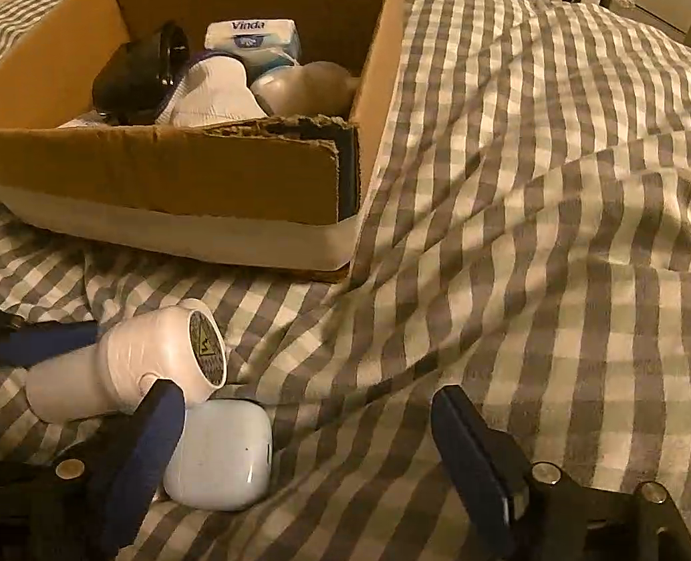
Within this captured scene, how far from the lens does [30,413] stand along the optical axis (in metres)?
0.151

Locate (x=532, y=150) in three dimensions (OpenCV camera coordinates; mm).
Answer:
(101, -69, 198)

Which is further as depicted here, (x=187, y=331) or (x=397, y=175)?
(x=397, y=175)

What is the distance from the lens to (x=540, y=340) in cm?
12.4

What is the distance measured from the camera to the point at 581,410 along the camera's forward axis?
0.098 meters

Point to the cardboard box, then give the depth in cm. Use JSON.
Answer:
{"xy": [176, 170], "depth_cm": 13.2}

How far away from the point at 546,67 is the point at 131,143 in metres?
0.269

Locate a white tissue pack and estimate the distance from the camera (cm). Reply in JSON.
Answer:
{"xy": [250, 33], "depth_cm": 19.8}

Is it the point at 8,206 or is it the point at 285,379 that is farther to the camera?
the point at 8,206

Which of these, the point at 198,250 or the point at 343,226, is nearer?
the point at 343,226

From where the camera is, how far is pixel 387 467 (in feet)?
0.385

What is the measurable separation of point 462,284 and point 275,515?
108 mm

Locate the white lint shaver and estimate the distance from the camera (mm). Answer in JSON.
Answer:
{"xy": [135, 364], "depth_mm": 139}

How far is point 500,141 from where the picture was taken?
0.702 ft

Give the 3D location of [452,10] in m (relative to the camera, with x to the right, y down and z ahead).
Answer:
(0.099, -0.234, 0.295)

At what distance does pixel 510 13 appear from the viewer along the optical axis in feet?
0.967

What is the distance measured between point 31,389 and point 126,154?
0.400 ft

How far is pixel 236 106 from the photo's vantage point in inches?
7.09

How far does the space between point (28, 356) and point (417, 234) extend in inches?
7.67

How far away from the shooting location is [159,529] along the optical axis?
0.449 feet
